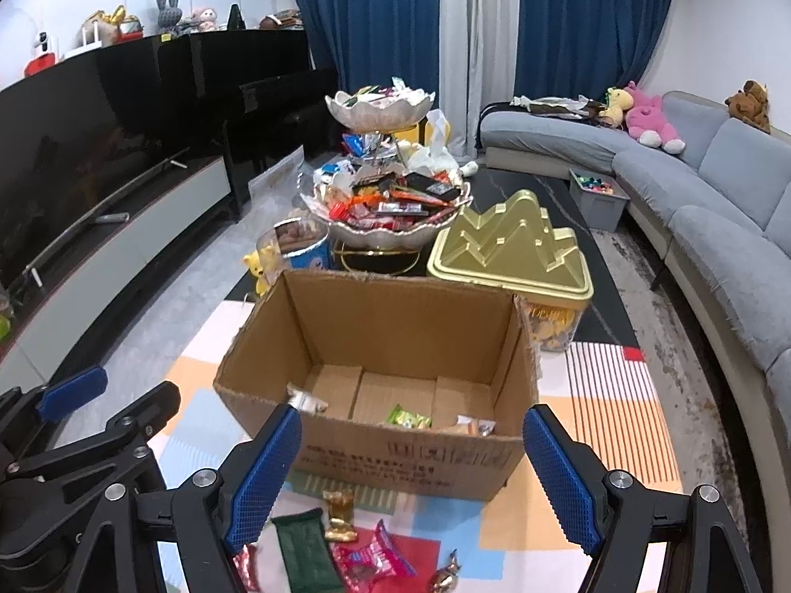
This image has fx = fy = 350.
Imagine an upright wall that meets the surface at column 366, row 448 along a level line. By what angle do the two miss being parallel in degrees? 2°
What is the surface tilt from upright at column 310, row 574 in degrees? 86°
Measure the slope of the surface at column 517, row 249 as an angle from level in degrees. 69°
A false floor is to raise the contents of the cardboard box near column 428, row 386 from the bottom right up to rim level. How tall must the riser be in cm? 13.7 centimetres
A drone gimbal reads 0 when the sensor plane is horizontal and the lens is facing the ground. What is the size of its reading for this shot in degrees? 51°
